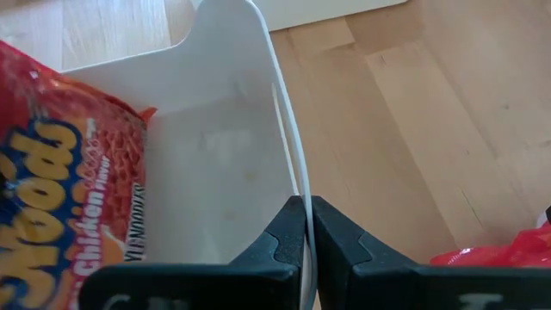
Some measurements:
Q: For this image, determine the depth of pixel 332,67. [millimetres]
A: approx. 187 mm
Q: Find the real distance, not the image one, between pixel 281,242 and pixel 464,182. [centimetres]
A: approx. 13.9 cm
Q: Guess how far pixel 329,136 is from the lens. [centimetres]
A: approx. 17.3 cm
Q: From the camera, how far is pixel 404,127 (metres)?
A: approx. 0.171 m
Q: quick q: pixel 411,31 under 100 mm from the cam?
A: no
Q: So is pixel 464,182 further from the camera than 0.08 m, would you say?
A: yes
